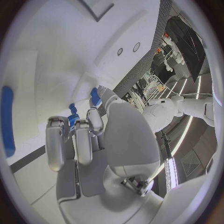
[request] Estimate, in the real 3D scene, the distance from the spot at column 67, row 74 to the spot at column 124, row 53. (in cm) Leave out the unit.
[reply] 11.4
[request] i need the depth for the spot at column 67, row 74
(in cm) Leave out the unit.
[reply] 6.9
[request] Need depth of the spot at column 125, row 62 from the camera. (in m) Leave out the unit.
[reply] 0.141
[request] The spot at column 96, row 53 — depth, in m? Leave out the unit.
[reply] 0.077
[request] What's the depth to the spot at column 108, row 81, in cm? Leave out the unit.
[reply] 16.8
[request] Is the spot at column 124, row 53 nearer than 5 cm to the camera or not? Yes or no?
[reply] No
